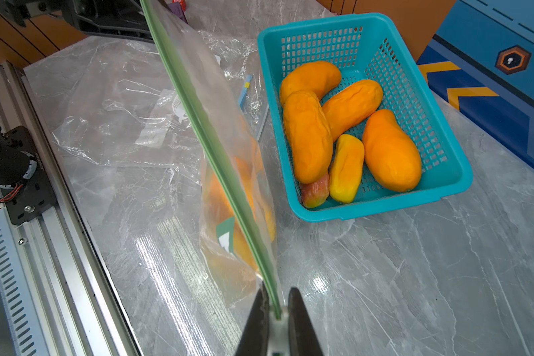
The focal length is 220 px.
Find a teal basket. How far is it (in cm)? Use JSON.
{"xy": [358, 42], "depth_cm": 46.7}
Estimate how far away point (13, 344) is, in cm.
33.4
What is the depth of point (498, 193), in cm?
41.3
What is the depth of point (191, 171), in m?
0.430
